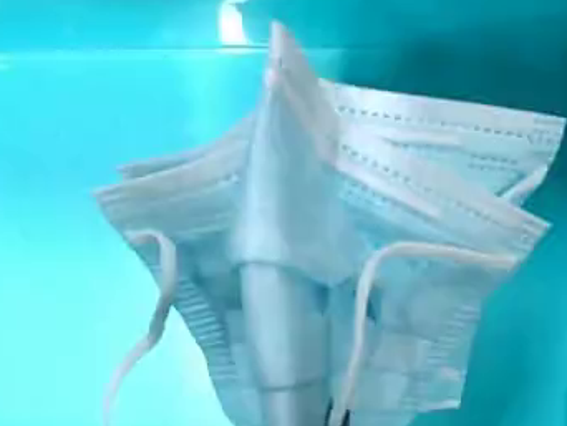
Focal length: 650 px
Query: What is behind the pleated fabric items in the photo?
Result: a smooth, shiny turquoise surface
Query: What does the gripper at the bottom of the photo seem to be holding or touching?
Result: disposable face masks
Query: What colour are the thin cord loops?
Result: The thin cord loops are white.
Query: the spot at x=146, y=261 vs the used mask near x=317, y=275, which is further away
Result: spot at x=146, y=261
